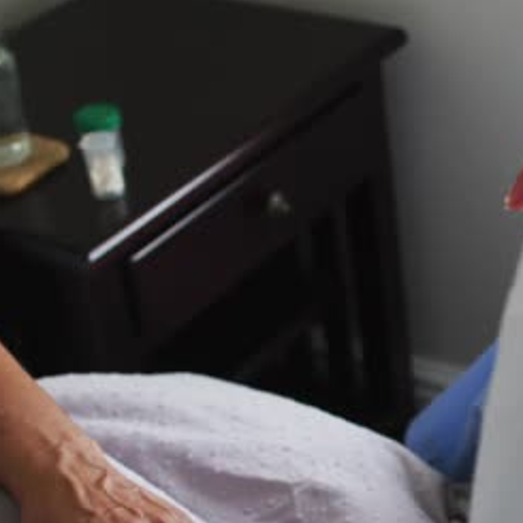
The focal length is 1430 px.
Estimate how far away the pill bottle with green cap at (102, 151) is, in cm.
144.1
